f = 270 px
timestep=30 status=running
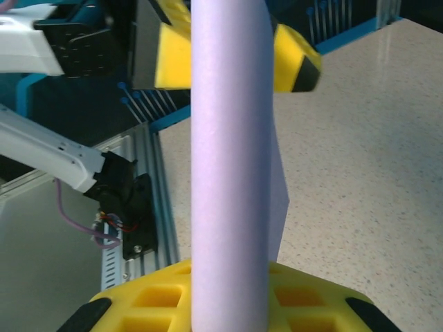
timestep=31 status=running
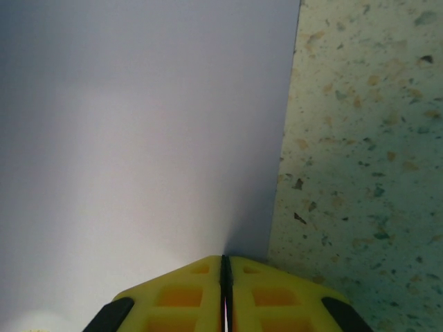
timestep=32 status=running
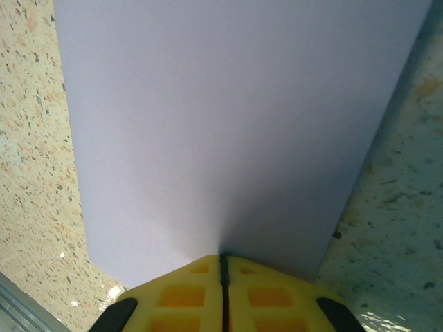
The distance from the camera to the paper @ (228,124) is 7.3 cm.
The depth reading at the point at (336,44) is 5.4 cm.
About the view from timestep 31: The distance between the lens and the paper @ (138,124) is 9.9 cm.
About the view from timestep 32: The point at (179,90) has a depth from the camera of 7.6 cm.
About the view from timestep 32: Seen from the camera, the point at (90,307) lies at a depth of 16.7 cm.
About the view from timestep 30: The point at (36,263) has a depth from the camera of 58.3 cm.
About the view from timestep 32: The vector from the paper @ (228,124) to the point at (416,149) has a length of 4.3 cm.
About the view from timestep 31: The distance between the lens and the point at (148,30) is 8.8 cm.
